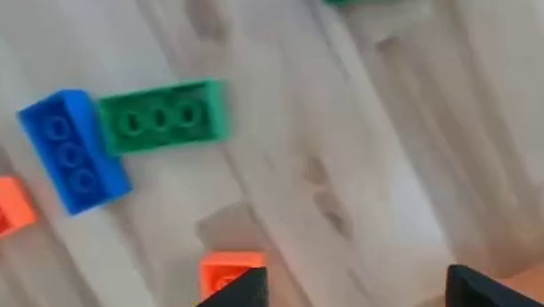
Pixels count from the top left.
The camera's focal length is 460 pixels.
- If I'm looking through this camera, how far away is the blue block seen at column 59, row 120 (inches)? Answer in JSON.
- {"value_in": 10}
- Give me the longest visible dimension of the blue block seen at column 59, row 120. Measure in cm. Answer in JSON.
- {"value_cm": 6}
